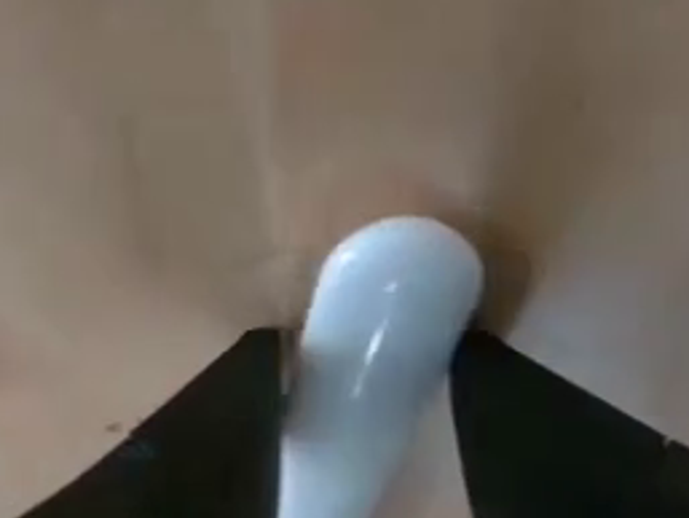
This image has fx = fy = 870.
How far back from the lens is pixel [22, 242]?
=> Approx. 8.6 centimetres
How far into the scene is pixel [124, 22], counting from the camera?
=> Approx. 7.1 centimetres
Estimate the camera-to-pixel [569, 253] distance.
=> Approx. 8.0 centimetres
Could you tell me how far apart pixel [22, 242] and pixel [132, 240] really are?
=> Approx. 1.2 centimetres
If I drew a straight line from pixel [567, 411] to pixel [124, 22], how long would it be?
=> Approx. 5.3 centimetres
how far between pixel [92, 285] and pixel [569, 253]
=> Approx. 4.7 centimetres
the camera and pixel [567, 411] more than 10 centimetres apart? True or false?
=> False
